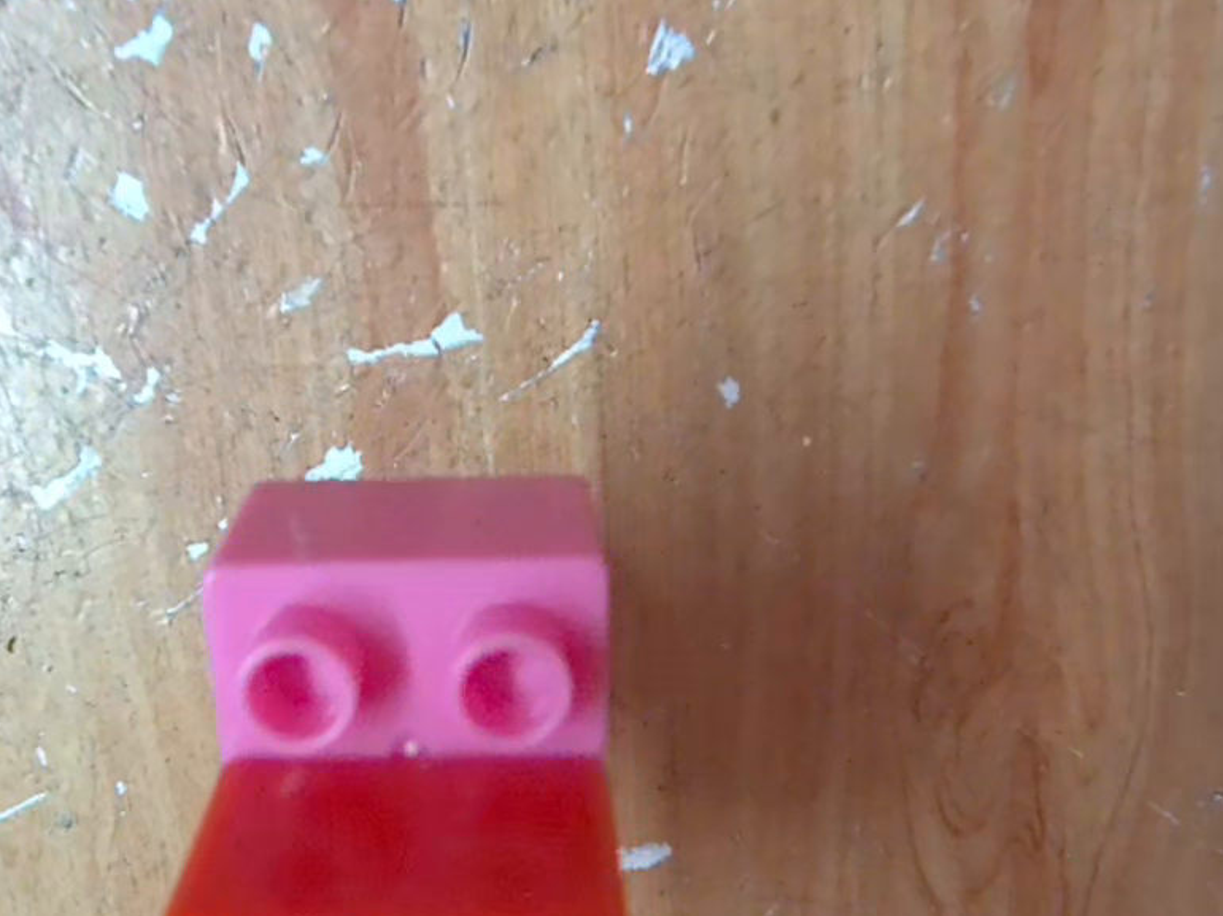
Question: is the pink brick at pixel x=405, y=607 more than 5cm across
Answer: no

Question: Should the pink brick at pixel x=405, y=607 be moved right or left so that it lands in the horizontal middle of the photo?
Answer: right

